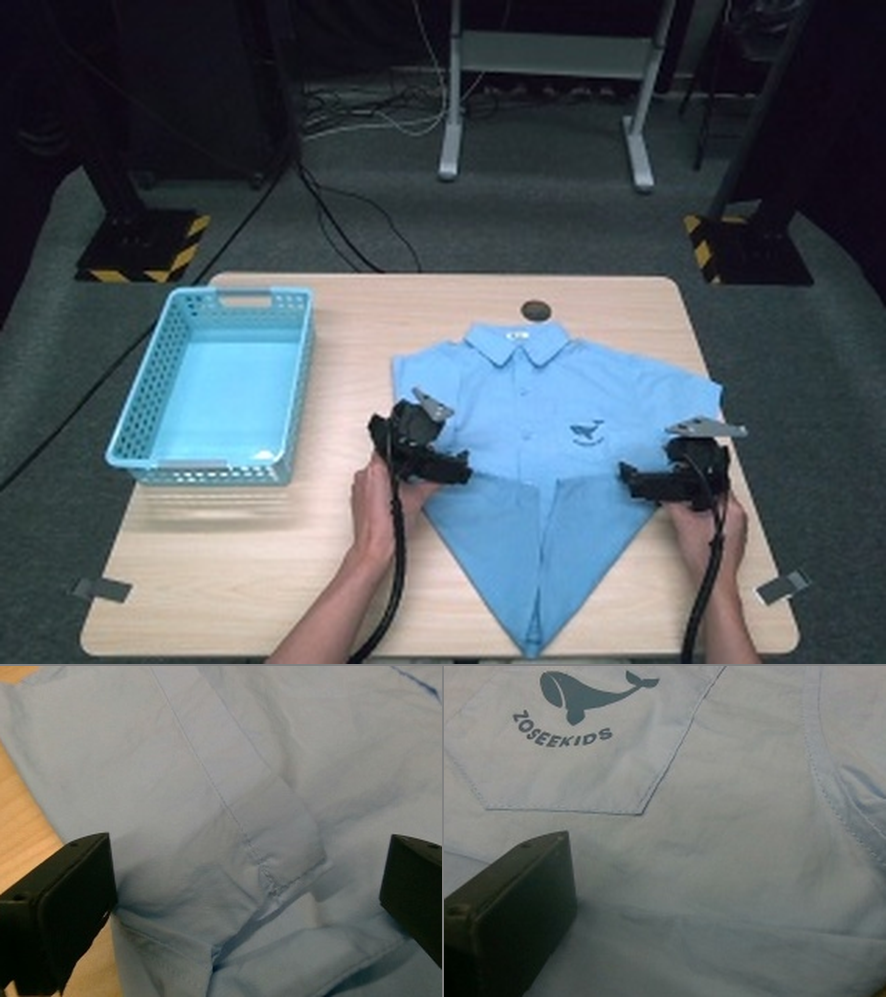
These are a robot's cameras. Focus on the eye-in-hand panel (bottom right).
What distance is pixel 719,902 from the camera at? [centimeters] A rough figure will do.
The camera is 8 centimeters from pixel 719,902.

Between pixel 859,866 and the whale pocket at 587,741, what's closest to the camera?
I'd say pixel 859,866.

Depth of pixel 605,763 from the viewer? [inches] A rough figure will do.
I'd estimate 5 inches.

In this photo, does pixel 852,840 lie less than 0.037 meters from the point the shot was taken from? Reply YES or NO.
NO

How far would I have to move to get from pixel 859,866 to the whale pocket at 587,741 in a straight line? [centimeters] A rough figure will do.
Around 10 centimeters, point to point.

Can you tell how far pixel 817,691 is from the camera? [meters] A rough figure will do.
Approximately 0.13 meters.

